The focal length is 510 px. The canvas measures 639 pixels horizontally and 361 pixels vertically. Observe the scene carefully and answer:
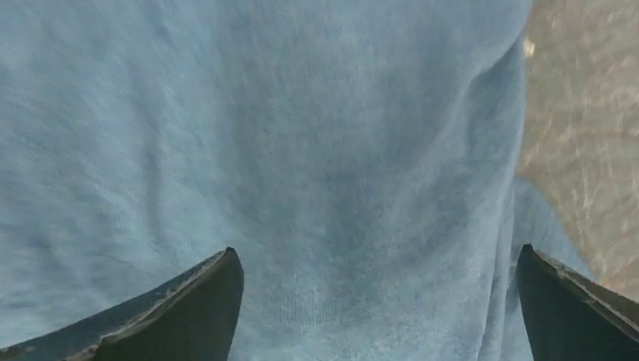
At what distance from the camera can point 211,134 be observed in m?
0.263

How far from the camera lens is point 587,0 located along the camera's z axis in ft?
0.927

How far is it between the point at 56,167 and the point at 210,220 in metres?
0.074

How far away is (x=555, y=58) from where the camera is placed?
28.4 cm

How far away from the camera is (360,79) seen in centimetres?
26.4

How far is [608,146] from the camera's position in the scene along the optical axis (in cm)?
29.1

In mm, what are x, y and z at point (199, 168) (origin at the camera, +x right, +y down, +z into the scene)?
(-59, -6, 264)

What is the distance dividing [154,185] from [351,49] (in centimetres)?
12.0

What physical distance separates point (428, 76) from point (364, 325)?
0.462ft

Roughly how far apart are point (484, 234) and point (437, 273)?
0.114ft

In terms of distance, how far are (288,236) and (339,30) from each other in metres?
0.109

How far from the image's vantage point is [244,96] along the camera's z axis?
0.263 m

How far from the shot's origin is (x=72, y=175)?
0.846 ft

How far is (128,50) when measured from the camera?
25.3 centimetres

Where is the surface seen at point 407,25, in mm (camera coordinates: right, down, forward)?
(47, -81, 264)

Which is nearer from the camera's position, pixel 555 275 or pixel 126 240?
pixel 555 275

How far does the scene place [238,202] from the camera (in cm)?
26.8

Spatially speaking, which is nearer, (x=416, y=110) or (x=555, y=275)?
(x=555, y=275)

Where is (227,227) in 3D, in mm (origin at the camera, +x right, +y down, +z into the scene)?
(-46, 25, 269)

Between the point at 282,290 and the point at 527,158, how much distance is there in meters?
0.160
